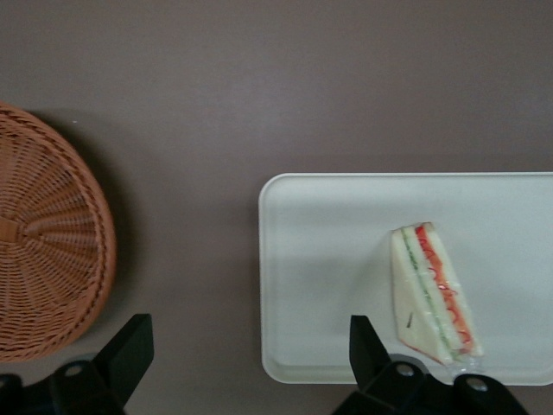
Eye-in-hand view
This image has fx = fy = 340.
Prompt: Camera directions only: what left/right, up/down and forward/back move takes the sandwich at (432, 290) to the round reddish-brown basket at (43, 259)? [inches] Round it.
Response: left by 17 inches, up by 1 inch, forward by 2 inches

Prompt: For the cream tray at (328, 259) to end up at the round reddish-brown basket at (43, 259), does it shift right or left?
Response: left

